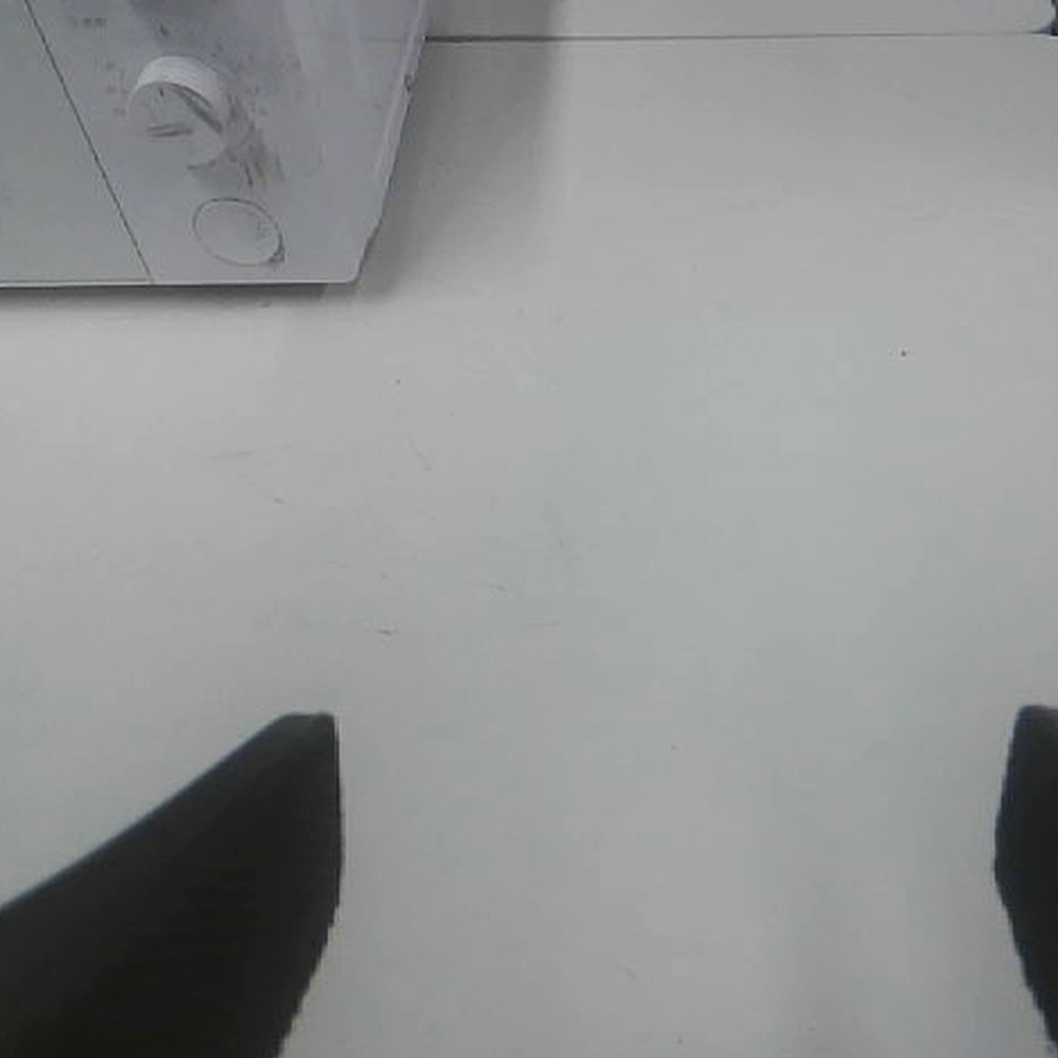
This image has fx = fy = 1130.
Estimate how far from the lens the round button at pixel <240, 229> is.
Roughly 19.3in from the viewpoint.
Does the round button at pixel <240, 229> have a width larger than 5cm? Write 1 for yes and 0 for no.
0
